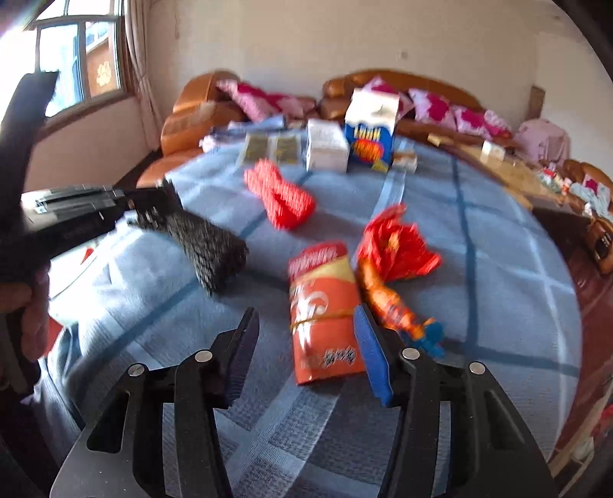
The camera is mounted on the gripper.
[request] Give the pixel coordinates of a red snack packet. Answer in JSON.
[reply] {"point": [325, 306]}
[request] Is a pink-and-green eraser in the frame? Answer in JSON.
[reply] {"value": false}
